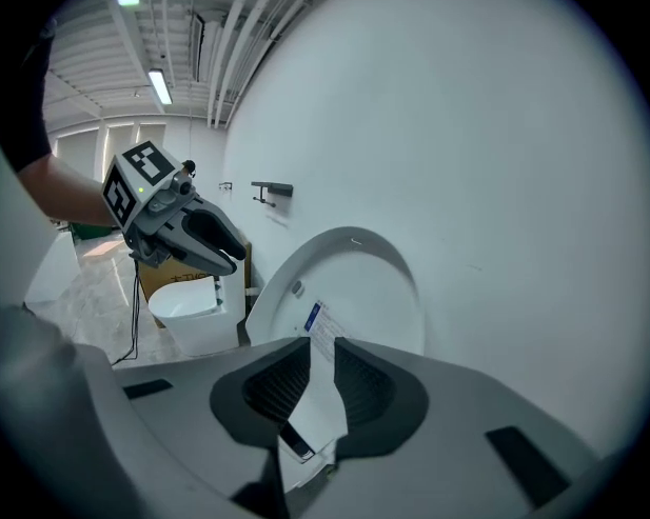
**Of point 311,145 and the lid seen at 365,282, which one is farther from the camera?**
point 311,145

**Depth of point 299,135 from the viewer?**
approximately 55.7 cm

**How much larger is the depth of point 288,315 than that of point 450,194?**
approximately 18.9 cm

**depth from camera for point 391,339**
approximately 23.4 cm

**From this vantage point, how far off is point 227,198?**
approximately 219.8 cm

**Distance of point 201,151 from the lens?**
approximately 276.1 cm

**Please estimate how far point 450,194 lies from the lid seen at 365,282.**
approximately 21.9 cm

